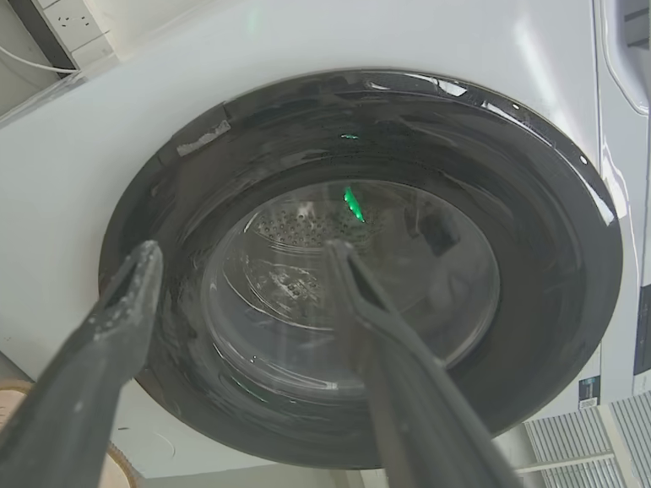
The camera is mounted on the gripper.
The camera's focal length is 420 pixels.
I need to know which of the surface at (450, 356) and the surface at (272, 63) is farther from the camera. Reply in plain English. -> The surface at (450, 356) is farther.
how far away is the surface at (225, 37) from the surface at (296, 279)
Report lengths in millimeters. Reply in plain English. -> It comes to 278 millimetres.
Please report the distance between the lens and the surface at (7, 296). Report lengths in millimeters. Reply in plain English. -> 438 millimetres from the camera.
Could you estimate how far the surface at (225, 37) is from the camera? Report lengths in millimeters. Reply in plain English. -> The depth is 293 millimetres.
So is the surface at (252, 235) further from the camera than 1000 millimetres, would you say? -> no
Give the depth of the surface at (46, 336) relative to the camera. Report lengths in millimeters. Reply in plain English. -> Roughly 480 millimetres from the viewpoint.
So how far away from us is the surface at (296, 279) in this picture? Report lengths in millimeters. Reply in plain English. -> The surface at (296, 279) sits about 488 millimetres away.
